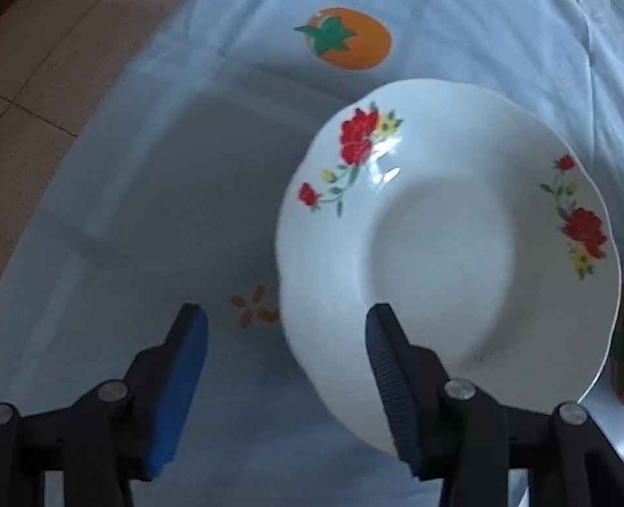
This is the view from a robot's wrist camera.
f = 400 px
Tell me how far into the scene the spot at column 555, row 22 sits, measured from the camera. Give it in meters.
It's about 0.245m away.

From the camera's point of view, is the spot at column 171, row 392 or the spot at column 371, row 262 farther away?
The more distant is the spot at column 371, row 262.

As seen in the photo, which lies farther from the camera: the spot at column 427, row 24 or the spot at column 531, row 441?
Probably the spot at column 427, row 24.

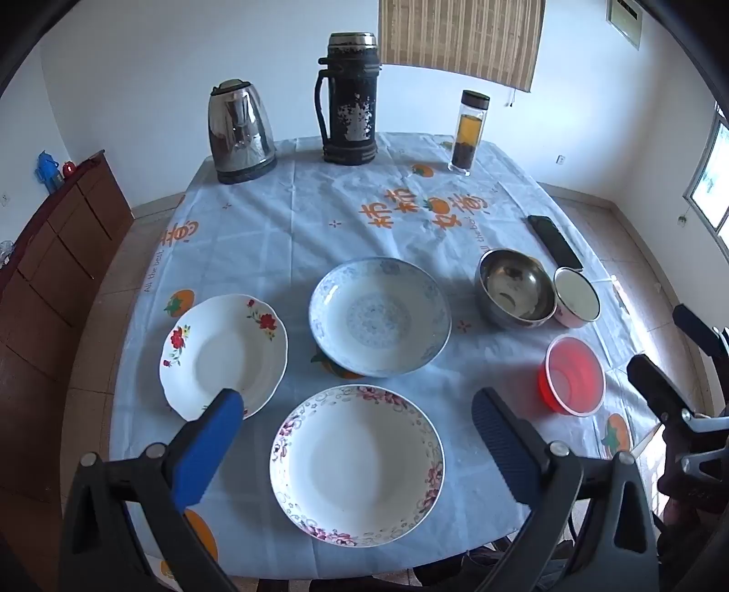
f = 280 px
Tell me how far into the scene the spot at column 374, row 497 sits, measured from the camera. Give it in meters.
It's about 0.241m away.

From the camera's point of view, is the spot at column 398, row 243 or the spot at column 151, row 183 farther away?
The more distant is the spot at column 151, row 183.

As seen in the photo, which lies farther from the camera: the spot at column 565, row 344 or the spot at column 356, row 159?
Probably the spot at column 356, row 159.

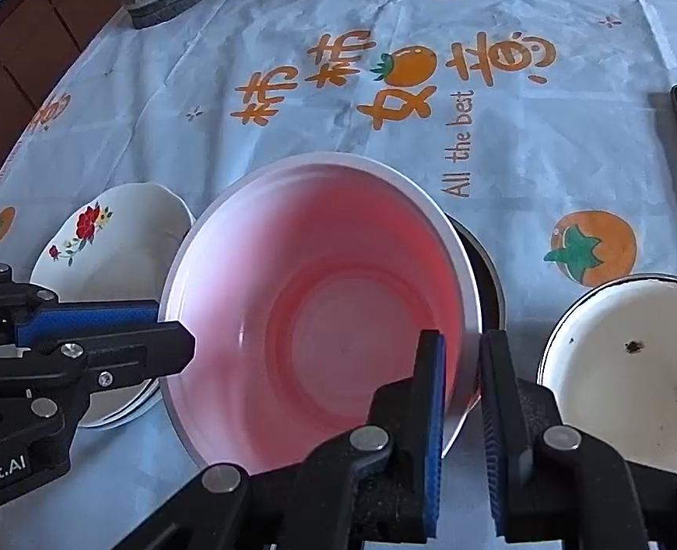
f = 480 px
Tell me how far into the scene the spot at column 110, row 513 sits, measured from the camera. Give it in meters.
It's about 0.263m away.

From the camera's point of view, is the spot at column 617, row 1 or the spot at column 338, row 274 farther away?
The more distant is the spot at column 617, row 1.

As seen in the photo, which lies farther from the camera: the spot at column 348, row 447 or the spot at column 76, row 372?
Probably the spot at column 76, row 372.

